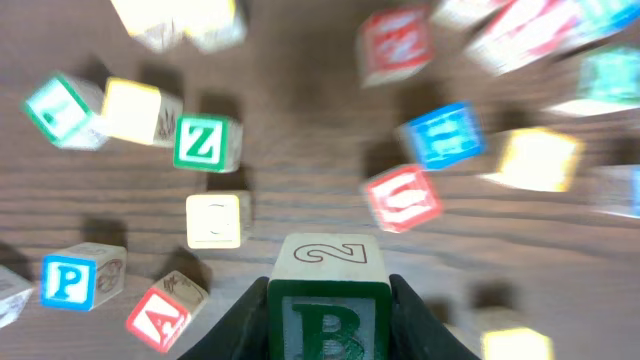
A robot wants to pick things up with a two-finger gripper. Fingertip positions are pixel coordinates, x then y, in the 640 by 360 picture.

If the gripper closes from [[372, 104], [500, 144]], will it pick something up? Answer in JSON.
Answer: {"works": false, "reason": "blocked"}

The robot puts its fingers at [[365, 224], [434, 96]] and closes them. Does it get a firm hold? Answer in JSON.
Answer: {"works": true}

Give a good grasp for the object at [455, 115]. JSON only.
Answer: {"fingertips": [[376, 150], [449, 181]]}

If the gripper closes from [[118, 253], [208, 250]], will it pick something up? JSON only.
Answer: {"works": false, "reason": "finger_hits_object"}

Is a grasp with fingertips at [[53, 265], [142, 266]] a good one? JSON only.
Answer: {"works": true}

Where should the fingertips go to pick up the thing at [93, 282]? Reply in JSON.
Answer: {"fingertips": [[54, 313], [145, 229]]}

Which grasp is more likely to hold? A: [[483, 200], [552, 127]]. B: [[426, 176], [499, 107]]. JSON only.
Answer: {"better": "A", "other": "slips"}

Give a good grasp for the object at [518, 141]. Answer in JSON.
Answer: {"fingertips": [[497, 198], [535, 124]]}

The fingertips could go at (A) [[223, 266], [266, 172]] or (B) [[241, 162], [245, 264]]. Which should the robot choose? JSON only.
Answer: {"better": "A", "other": "blocked"}

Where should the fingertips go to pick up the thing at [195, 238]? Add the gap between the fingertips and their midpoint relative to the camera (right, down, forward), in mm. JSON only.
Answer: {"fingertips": [[184, 215], [266, 214]], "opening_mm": 53, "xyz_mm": [-61, 22, 206]}

